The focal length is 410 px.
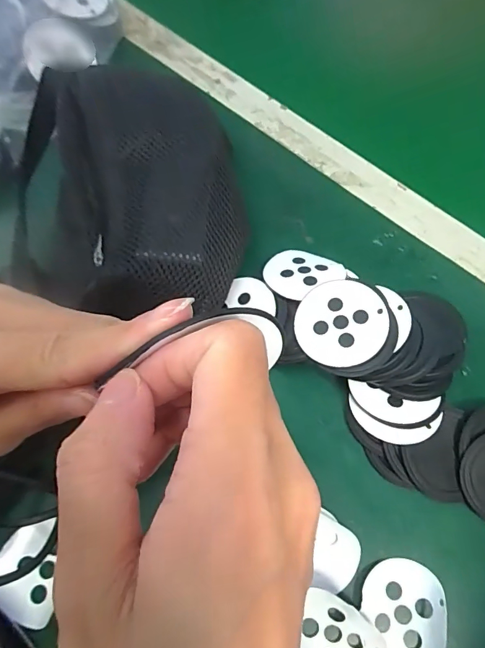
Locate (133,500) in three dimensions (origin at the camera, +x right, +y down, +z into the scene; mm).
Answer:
(-24, 39, 91)

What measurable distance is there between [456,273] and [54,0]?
1.366 feet

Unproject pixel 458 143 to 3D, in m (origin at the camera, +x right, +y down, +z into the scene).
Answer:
(0.355, -0.294, 0.692)

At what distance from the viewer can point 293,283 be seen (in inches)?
12.13

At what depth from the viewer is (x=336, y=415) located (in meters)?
0.287

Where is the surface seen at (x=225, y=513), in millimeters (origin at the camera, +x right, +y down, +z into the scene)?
(-3, 38, 80)

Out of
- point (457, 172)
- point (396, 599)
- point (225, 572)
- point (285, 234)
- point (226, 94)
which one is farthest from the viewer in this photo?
point (457, 172)

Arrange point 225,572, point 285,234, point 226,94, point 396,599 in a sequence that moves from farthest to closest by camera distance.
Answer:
point 226,94
point 285,234
point 396,599
point 225,572

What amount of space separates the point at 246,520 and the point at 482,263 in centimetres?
33.2

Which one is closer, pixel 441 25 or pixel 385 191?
pixel 385 191

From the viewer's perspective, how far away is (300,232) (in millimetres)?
353

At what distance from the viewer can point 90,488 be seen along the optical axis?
87 mm

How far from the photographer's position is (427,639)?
0.232m

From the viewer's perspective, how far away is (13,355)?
0.120 metres

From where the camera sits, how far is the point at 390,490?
0.273 metres

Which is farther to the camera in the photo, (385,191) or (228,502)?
(385,191)

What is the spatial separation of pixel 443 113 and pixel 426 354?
1.824 feet

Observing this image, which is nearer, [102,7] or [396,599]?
[396,599]

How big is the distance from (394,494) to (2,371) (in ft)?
0.825

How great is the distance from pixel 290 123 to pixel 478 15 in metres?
0.374

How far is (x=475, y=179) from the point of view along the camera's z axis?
72.0 cm

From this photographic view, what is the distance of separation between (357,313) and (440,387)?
76 millimetres

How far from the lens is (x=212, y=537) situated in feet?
0.260
